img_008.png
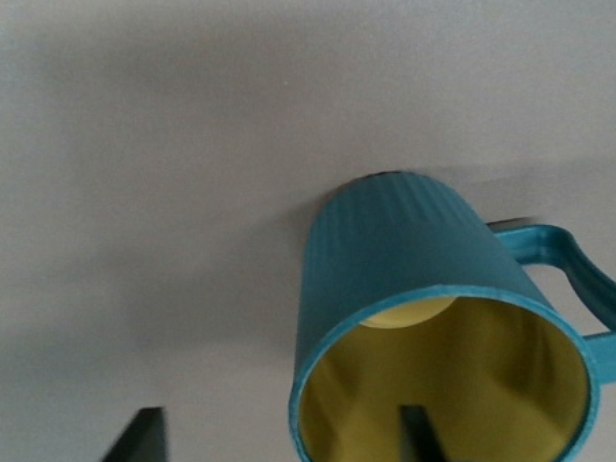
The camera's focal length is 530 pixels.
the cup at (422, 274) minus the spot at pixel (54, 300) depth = -10.2 cm.
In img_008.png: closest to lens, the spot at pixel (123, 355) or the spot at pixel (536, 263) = The spot at pixel (536, 263).
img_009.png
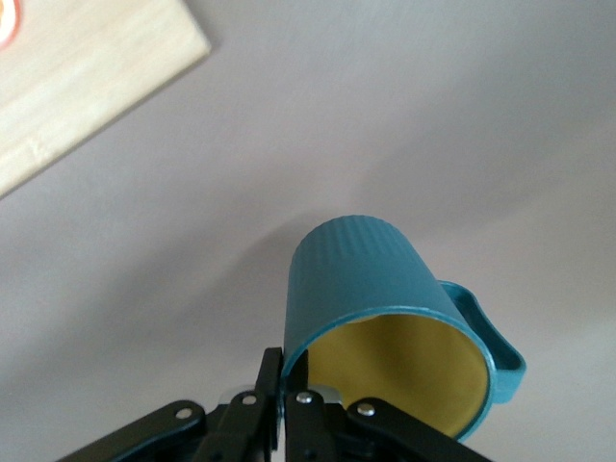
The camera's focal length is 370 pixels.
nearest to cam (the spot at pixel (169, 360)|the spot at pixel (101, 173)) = The spot at pixel (101, 173).
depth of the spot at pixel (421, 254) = 33.2 cm.
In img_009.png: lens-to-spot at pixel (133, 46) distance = 24.6 cm.
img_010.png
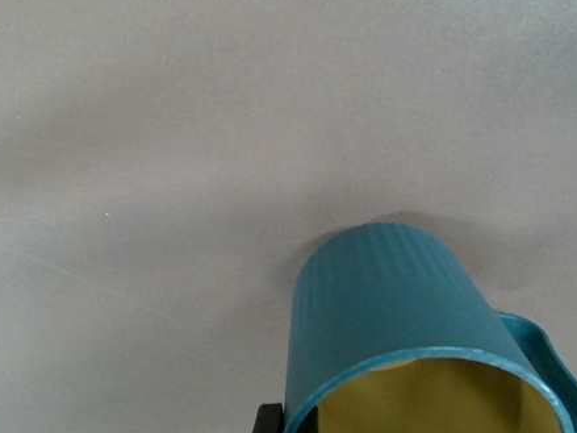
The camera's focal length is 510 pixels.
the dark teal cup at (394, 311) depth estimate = 14.2 cm.
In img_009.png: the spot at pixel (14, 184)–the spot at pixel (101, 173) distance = 5.9 cm.
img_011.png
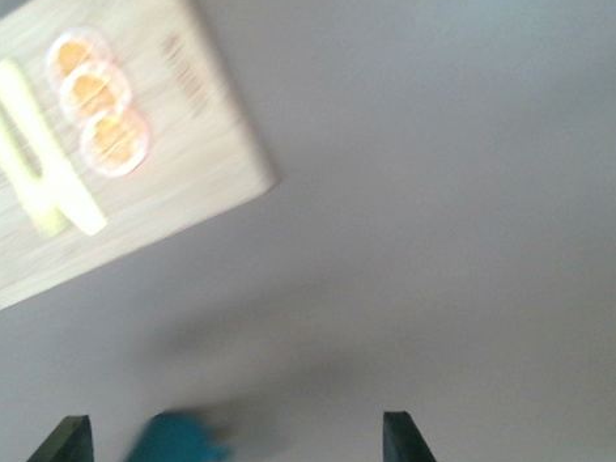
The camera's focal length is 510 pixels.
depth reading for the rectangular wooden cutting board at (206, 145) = 44.5 cm.
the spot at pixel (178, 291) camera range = 50.3 cm.
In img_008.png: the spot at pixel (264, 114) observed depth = 19.9 cm.
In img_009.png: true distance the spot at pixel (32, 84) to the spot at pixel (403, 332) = 28.6 cm.
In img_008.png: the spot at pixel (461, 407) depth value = 18.4 cm.
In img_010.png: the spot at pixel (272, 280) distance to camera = 24.8 cm.
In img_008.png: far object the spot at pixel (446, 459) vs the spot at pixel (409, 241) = The spot at pixel (409, 241).
